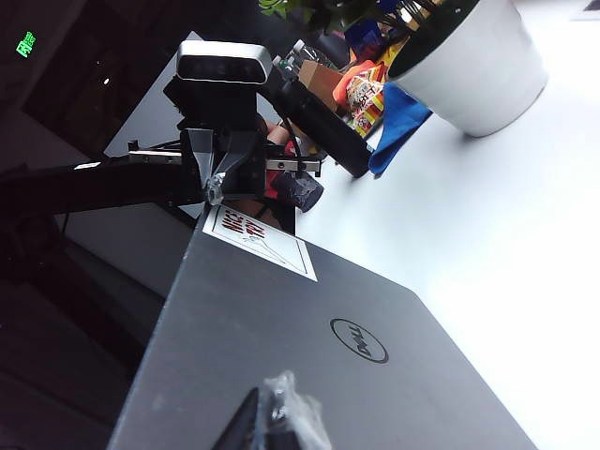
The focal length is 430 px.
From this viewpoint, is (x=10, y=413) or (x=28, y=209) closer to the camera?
(x=28, y=209)

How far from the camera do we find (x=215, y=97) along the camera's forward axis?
37.9cm

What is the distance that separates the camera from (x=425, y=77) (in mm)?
484

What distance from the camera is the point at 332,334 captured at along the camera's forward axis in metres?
0.22

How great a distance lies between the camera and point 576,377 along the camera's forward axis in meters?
0.27

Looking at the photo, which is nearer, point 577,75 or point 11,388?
point 577,75

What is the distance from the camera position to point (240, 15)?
3.96 metres

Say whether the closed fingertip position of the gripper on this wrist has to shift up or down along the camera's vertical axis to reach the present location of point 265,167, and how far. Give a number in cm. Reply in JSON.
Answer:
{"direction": "up", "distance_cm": 8.7}

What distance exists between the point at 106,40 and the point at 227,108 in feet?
13.64

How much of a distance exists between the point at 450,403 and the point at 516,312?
13.7 cm

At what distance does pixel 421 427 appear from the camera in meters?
0.19

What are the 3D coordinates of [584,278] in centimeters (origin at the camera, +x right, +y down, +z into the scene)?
(19.9, 3.9, 30.5)

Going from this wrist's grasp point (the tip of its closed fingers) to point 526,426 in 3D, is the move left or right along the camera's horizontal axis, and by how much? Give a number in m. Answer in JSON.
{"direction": "right", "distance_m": 0.149}

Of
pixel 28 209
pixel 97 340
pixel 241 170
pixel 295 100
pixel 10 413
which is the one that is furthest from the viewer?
pixel 10 413

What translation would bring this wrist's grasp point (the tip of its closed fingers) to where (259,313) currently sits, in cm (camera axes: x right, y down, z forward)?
(-1.2, 0.4, 10.0)

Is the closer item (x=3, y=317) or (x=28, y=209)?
(x=28, y=209)

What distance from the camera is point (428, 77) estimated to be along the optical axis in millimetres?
483

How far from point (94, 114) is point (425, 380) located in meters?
4.37

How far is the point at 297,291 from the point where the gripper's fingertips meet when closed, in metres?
0.15

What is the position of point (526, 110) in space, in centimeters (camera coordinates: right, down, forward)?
(26.0, -13.4, 50.4)

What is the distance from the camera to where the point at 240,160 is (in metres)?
0.35

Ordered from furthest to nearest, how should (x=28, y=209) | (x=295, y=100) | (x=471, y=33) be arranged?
1. (x=295, y=100)
2. (x=28, y=209)
3. (x=471, y=33)

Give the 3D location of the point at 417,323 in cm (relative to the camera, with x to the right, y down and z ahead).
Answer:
(9.0, 8.0, 34.2)

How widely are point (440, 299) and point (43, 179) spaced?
0.46 m

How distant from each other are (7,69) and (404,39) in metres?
4.08

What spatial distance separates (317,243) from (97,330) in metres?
0.38

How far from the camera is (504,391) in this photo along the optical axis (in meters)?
0.30
